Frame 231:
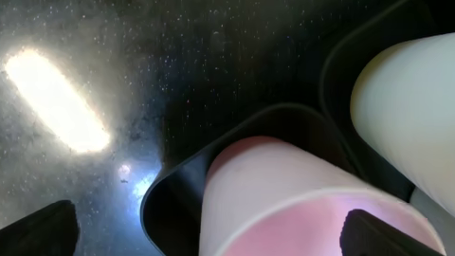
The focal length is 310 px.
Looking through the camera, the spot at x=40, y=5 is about 13.9 cm away.
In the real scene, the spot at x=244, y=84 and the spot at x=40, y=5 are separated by 11.0 cm, point to point.
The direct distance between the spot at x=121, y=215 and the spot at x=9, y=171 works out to 6.5 cm.
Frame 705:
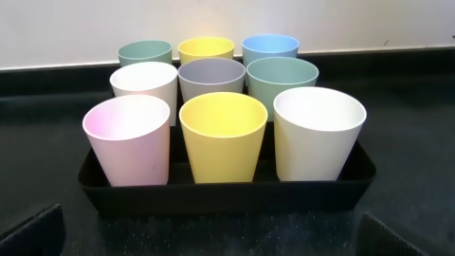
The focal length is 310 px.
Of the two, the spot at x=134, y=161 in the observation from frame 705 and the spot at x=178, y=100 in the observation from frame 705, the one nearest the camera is the spot at x=134, y=161 in the observation from frame 705.
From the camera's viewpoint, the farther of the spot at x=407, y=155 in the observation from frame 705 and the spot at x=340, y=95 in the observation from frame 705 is the spot at x=407, y=155 in the observation from frame 705.
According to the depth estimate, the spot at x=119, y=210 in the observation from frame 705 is 27.2 cm from the camera.
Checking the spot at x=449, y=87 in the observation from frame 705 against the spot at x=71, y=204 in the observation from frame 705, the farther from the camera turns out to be the spot at x=449, y=87 in the observation from frame 705.
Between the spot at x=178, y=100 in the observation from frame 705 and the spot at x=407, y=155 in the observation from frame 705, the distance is 26.6 cm.
